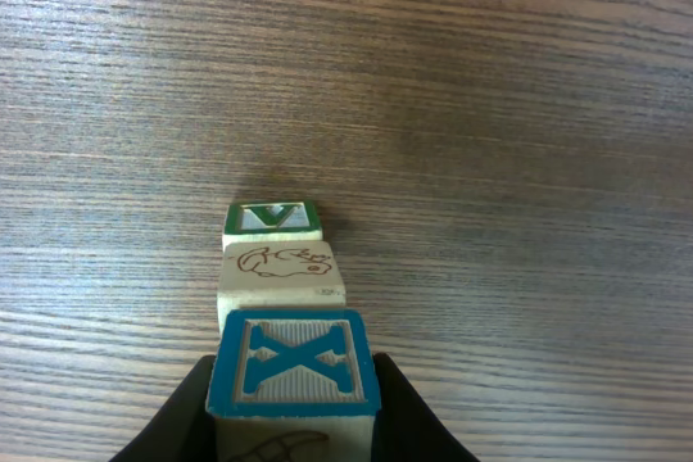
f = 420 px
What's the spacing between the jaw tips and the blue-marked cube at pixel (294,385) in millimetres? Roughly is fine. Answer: 22
